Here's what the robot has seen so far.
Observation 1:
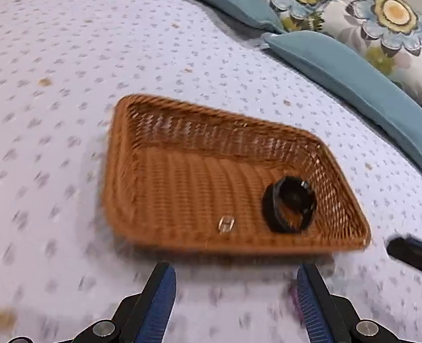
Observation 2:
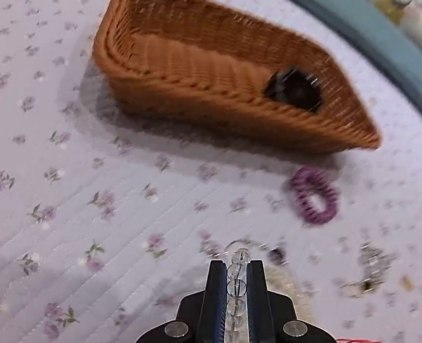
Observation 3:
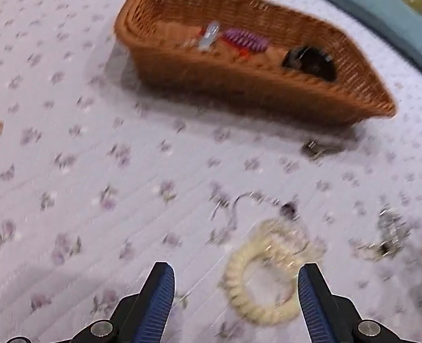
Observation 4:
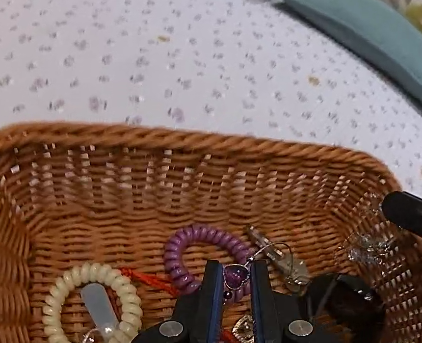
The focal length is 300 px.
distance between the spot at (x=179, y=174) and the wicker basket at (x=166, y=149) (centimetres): 2
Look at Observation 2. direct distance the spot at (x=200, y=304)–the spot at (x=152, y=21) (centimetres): 31
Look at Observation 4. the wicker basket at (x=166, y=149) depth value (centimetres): 17
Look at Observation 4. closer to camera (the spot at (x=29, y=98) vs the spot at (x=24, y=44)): spot at (x=29, y=98)
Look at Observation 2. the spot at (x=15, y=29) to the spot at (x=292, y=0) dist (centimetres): 71
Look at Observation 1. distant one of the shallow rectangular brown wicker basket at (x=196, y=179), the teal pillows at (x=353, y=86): teal pillows
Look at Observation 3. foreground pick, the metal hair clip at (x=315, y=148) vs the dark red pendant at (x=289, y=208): dark red pendant
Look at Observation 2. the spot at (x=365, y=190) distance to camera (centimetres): 32
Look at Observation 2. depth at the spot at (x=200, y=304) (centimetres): 9
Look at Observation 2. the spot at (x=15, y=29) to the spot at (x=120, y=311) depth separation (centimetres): 10
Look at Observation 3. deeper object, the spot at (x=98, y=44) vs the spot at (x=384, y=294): spot at (x=98, y=44)
